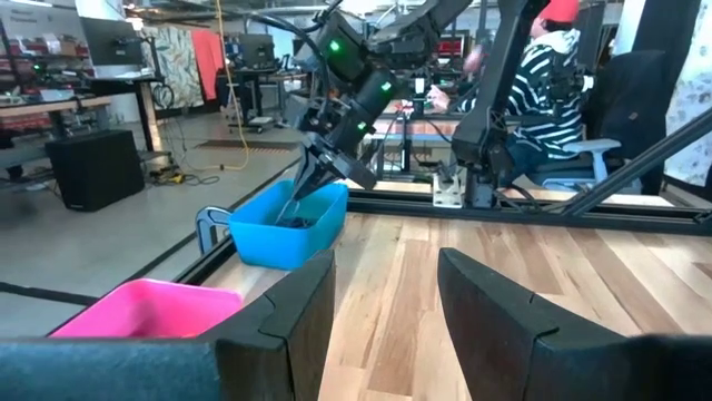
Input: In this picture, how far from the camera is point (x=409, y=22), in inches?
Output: 17.9 in
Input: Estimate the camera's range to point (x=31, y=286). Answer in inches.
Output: 76.7 in
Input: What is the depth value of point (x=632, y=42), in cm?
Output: 344.2 cm
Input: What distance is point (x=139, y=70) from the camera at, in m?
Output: 3.724 m
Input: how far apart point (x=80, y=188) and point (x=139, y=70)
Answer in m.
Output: 1.532 m
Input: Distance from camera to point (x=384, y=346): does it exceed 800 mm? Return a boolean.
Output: false
